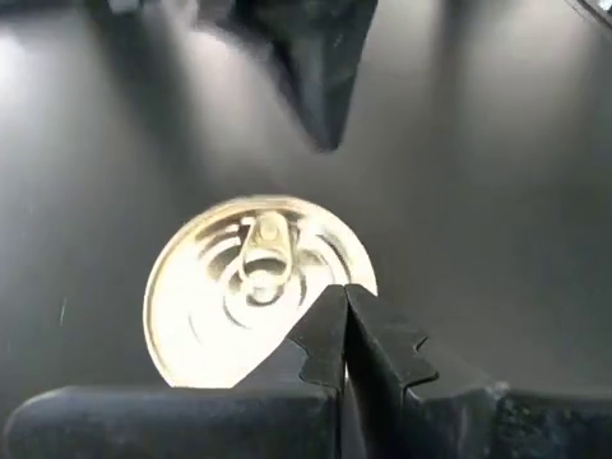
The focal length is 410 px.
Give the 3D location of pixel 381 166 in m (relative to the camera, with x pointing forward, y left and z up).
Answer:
(0.235, -0.043, 0.036)

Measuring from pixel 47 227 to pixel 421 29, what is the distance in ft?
0.906

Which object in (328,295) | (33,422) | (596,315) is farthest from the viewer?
(596,315)

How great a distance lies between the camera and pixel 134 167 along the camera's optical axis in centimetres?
24.4

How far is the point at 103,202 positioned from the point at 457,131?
0.209 meters

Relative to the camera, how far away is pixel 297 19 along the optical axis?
0.483 ft

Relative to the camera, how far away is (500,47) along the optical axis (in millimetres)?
284

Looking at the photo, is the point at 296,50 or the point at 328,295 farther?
the point at 296,50

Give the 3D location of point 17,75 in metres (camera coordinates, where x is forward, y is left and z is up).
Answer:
(0.293, 0.205, 0.109)

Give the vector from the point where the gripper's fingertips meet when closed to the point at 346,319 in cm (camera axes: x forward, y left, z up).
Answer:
(-2.6, 0.3, 0.2)

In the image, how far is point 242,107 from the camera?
265mm

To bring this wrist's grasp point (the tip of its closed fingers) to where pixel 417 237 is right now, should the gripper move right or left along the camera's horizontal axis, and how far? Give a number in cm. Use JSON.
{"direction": "right", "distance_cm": 4.6}

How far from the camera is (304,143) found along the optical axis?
24.7 centimetres

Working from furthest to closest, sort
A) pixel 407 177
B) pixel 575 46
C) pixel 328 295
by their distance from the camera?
pixel 575 46, pixel 407 177, pixel 328 295

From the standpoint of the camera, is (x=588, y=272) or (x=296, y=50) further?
(x=588, y=272)

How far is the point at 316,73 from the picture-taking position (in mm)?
162

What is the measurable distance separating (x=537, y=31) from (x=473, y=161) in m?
0.137

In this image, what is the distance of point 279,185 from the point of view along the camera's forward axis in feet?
0.760

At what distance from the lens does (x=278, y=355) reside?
2.64 inches

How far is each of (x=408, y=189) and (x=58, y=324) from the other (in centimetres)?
18.9

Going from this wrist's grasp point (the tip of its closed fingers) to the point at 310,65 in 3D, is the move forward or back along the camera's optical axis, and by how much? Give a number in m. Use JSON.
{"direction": "forward", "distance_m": 0.050}

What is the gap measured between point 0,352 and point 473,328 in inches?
8.58

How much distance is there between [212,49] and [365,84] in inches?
4.53

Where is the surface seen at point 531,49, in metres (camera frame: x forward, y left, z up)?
(0.282, -0.156, 0.125)

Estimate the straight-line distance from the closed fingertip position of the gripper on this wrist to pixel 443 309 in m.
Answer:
0.098

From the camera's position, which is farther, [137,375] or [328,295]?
[137,375]

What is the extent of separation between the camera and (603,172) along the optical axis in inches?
8.90
